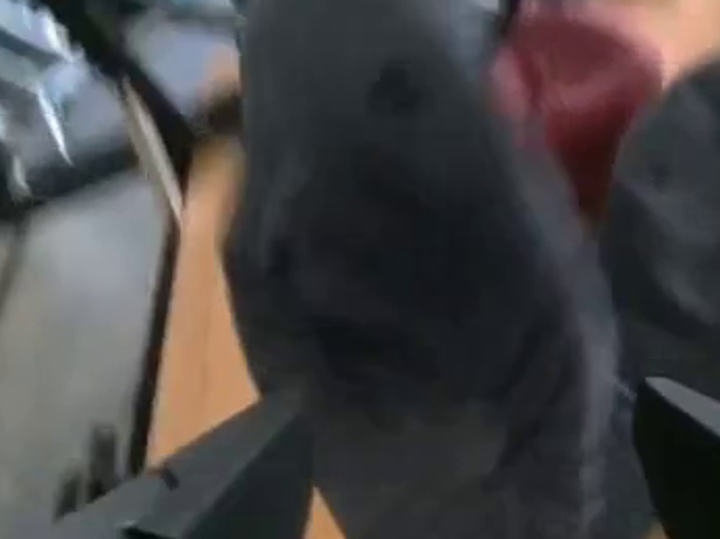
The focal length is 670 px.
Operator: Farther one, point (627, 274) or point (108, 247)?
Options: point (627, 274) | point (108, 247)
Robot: point (108, 247)
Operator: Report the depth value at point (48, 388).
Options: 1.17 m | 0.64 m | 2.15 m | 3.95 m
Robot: 2.15 m
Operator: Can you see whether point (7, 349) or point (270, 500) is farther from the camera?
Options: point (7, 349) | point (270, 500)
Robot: point (7, 349)
